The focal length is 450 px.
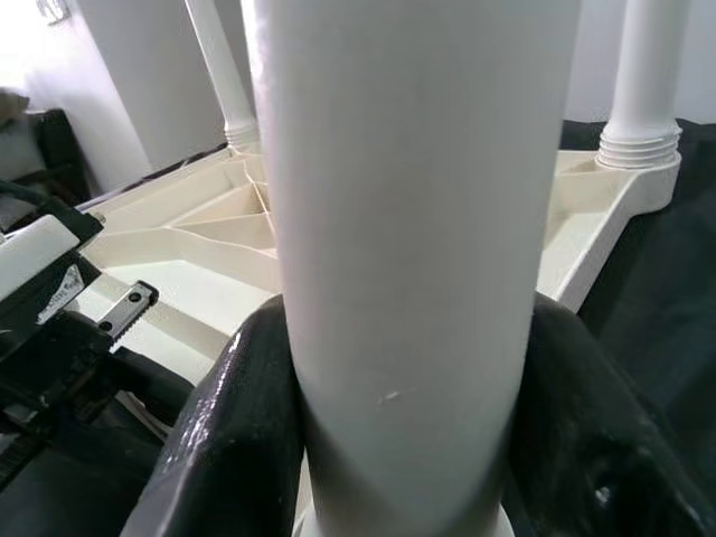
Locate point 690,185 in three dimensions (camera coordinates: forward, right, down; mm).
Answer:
(365, 271, -63)

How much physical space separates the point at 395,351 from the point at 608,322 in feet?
0.80

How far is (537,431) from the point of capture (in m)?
0.06

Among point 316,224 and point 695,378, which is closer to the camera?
point 316,224

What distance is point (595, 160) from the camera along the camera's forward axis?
0.35 meters

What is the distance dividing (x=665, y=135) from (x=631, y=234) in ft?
0.23

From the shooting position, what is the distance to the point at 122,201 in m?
0.48

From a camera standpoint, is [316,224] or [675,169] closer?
[316,224]

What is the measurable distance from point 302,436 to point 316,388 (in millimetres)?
12

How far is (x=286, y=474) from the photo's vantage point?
61 mm

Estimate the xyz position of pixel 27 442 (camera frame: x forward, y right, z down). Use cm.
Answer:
(19.9, -14.6, 7.9)

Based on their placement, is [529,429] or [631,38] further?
[631,38]

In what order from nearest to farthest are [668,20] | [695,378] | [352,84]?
[352,84], [695,378], [668,20]

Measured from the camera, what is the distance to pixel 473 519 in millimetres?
69

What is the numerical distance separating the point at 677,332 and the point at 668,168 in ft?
0.47

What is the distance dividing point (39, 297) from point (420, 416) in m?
0.15

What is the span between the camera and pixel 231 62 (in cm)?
58.0

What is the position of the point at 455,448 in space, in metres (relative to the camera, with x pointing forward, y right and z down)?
(0.062, 0.014, 0.025)

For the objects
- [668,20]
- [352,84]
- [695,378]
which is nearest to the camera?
[352,84]

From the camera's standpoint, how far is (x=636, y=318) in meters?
0.25

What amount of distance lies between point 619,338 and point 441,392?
8.99 inches

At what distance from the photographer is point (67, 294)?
6.42 inches

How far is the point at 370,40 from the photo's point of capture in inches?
1.94
